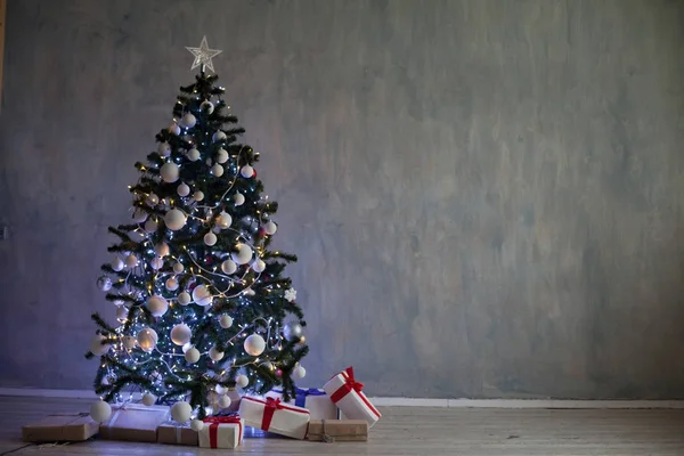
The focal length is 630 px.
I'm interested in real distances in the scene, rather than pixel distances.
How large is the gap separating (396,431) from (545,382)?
1176mm

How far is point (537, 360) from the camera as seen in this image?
3.88m

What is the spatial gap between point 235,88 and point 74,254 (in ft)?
4.72

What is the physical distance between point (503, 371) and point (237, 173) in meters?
2.06

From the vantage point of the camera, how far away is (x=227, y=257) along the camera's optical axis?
2971mm

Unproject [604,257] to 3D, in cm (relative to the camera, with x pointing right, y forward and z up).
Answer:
(165, 393, -18)

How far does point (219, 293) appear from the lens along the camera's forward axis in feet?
9.59

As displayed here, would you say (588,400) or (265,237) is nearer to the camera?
(265,237)

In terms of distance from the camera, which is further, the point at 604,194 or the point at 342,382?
the point at 604,194

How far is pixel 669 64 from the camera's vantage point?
400cm

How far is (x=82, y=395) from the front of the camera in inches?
151

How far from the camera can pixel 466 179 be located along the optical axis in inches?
155

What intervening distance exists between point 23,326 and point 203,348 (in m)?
1.61

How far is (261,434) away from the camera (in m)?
3.08

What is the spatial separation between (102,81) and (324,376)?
2.31m

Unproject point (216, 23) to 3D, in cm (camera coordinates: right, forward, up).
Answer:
(-80, 396, 129)

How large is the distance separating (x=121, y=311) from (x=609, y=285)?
9.44 feet

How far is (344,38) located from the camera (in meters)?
3.96

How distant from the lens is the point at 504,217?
3930 millimetres

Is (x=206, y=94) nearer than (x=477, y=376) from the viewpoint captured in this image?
Yes

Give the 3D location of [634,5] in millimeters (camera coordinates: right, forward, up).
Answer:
(1872, 4016, 1427)
